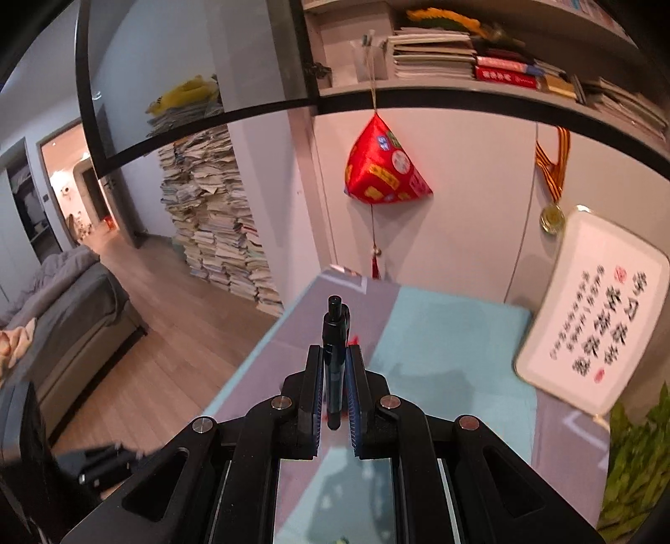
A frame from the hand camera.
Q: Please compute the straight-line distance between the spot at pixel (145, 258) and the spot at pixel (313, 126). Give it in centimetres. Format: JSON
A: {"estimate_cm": 245.7}
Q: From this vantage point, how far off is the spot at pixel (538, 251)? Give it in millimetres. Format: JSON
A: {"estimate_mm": 464}
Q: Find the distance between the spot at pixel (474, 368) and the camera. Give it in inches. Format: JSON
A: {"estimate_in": 12.3}
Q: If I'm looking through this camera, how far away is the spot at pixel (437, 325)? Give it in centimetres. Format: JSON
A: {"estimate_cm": 38.6}
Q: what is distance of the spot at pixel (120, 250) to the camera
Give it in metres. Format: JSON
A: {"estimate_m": 2.593}
